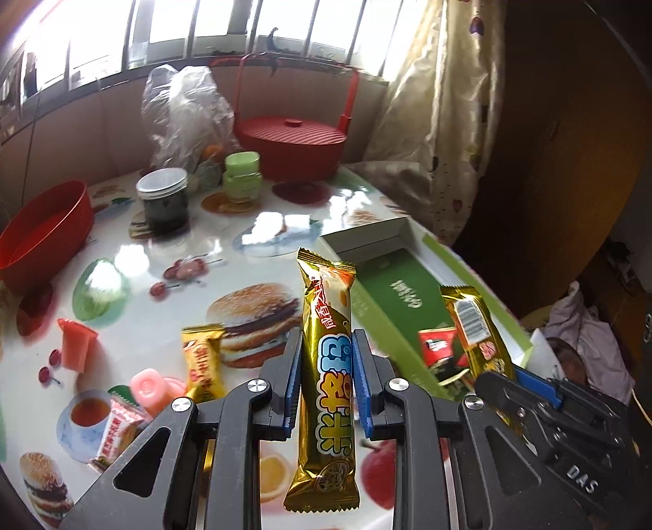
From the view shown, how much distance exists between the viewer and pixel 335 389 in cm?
9.4

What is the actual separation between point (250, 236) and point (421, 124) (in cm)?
65.1

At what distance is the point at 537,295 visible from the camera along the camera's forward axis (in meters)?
0.720

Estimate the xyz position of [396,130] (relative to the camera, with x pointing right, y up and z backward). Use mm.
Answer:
(219, 434, -649)

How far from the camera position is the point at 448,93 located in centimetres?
49.1

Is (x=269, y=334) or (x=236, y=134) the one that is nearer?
(x=269, y=334)

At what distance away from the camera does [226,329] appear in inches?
8.07

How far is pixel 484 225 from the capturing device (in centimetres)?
83.7

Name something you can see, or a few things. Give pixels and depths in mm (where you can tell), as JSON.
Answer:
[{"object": "plastic bag", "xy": [183, 106], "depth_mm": 263}, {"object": "gold snack bar", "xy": [326, 310], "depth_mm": 116}, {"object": "small gold packet", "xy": [202, 363], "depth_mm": 160}, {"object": "red bowl", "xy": [45, 228]}, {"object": "red lidded basket", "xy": [291, 147], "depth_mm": 365}, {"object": "green jar", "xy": [243, 175], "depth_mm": 315}]

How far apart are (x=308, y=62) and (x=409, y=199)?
0.453 m

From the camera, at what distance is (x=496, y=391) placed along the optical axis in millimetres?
106

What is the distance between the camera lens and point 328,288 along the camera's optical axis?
0.124m

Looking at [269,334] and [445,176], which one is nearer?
[269,334]

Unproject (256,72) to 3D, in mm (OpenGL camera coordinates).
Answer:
(-146, 437, -399)

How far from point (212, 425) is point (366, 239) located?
26.8 cm

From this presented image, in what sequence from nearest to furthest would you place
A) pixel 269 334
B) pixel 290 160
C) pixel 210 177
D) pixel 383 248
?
pixel 269 334 < pixel 383 248 < pixel 210 177 < pixel 290 160

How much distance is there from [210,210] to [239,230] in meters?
0.064

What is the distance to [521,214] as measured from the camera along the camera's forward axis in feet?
2.287
